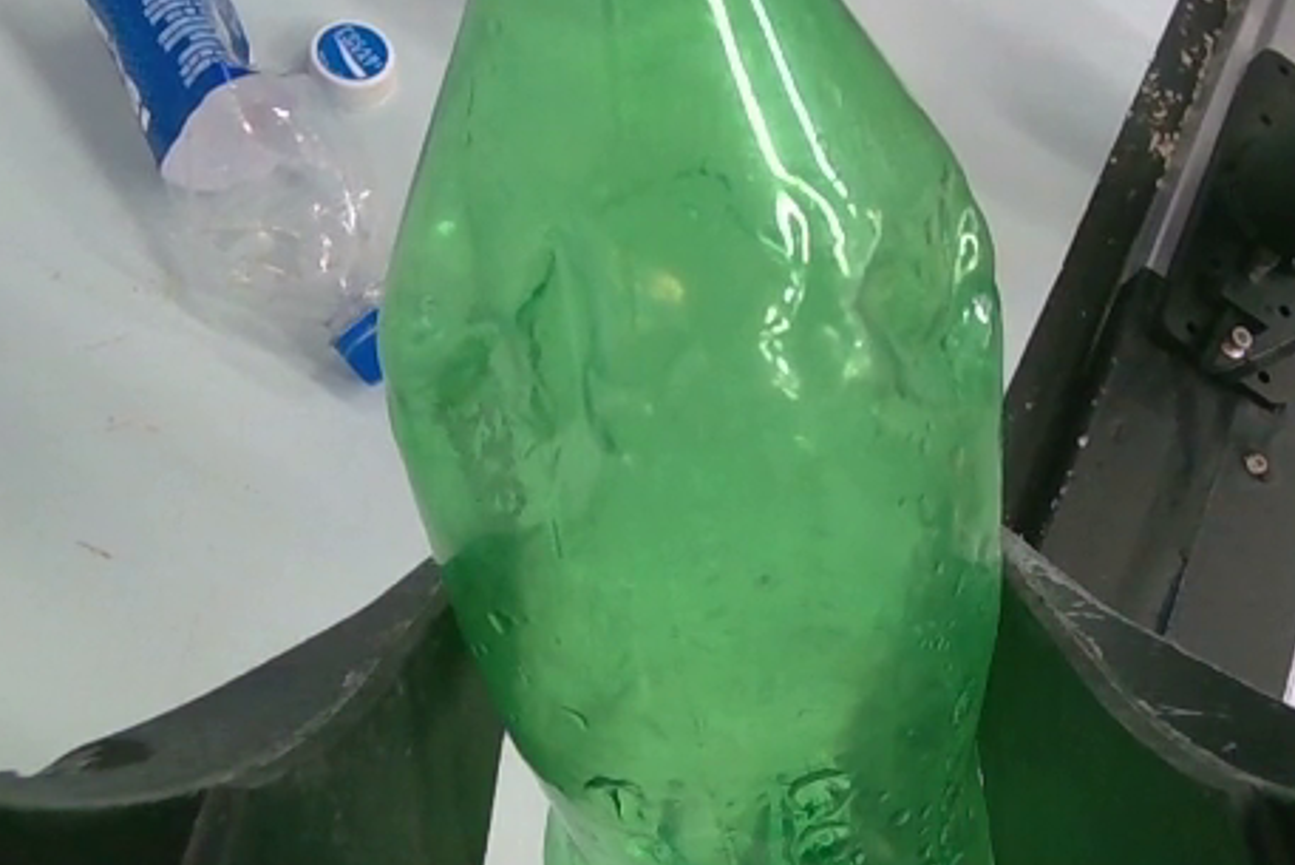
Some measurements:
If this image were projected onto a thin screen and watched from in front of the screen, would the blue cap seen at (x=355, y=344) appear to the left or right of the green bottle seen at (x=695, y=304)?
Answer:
left
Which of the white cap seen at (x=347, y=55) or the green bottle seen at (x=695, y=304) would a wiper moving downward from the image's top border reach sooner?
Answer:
the white cap
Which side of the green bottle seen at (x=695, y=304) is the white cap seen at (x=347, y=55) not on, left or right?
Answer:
right
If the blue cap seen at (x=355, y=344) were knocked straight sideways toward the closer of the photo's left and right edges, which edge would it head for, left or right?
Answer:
left
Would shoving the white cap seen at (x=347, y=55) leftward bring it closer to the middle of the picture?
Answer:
no
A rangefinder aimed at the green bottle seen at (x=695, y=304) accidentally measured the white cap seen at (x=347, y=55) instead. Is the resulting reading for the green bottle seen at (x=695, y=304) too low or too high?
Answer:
too high
